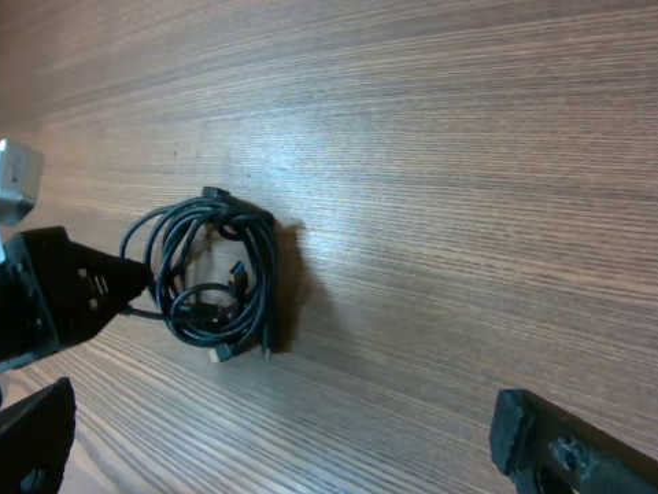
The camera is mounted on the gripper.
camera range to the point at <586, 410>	24.0 centimeters
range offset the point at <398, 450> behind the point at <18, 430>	21.4 centimeters
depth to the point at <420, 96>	30.2 centimeters
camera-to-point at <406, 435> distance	28.3 centimeters
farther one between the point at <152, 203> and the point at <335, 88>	the point at <152, 203>
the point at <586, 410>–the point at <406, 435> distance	10.0 centimeters
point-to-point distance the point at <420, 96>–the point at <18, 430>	28.9 centimeters
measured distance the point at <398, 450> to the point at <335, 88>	25.6 centimeters
